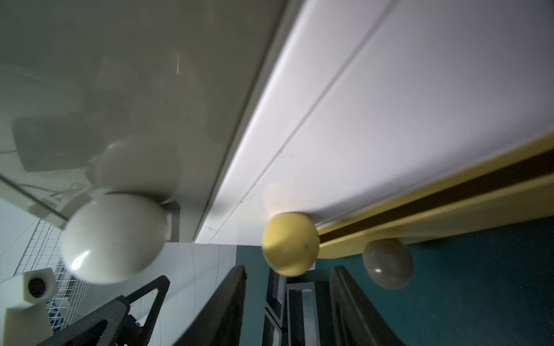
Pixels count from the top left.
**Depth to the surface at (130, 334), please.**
about 8.9in

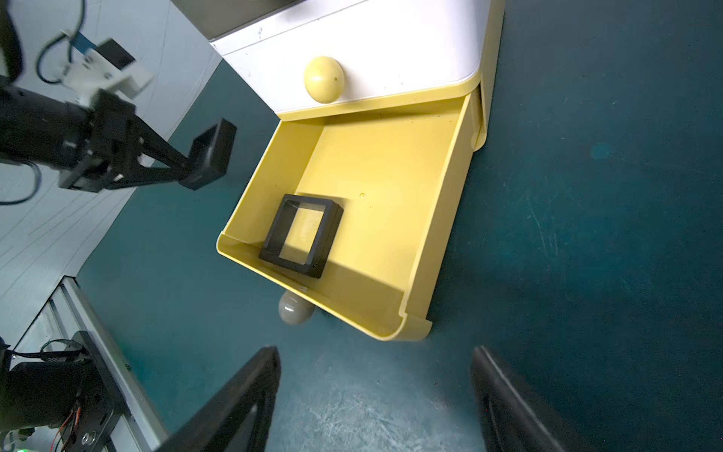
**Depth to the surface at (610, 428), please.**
about 5.3in

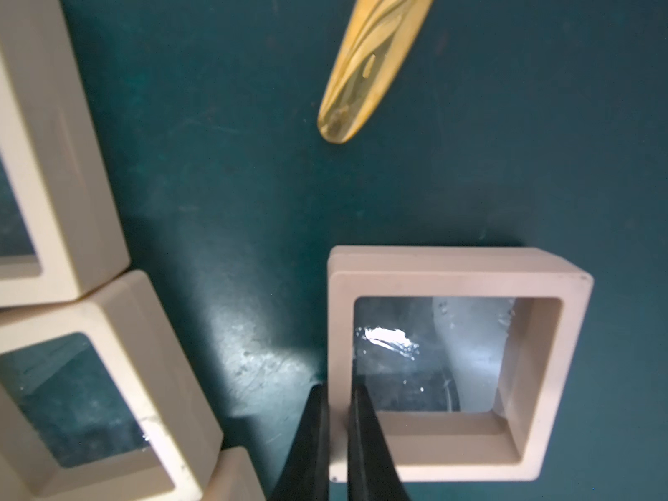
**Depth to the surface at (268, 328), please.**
about 3.8in

